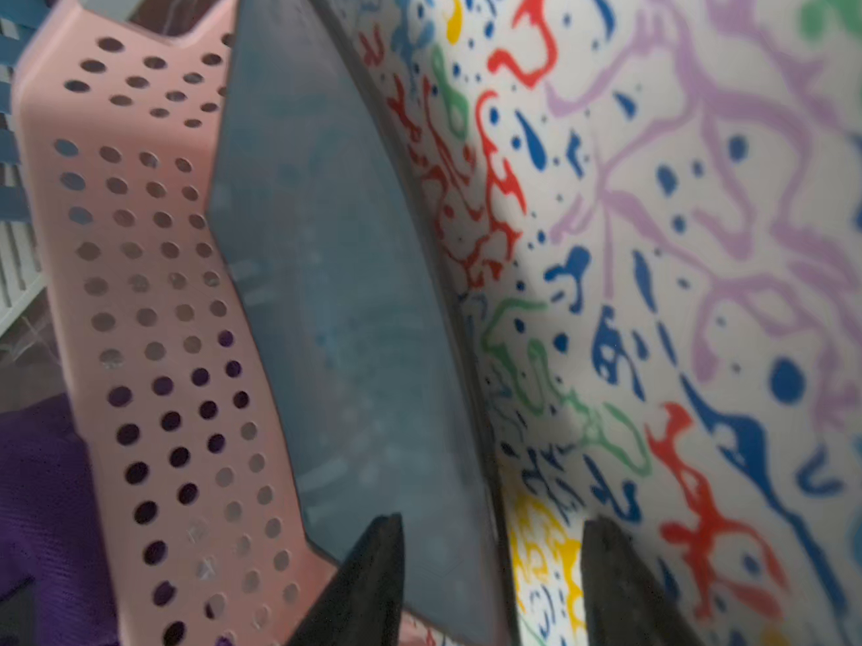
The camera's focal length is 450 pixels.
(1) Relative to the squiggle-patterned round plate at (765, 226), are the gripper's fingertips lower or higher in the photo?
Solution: Lower.
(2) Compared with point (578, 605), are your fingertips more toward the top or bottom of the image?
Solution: Top.
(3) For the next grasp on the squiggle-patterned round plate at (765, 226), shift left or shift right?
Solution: Right.
